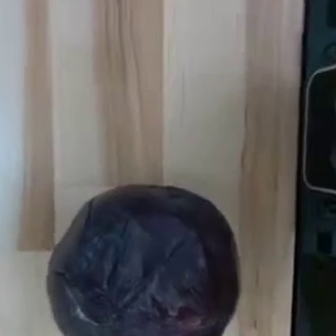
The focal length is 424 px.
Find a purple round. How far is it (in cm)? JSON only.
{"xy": [143, 279], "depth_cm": 12.0}
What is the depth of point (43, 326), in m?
0.175
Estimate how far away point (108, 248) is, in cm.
12.3
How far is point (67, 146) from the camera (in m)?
0.166
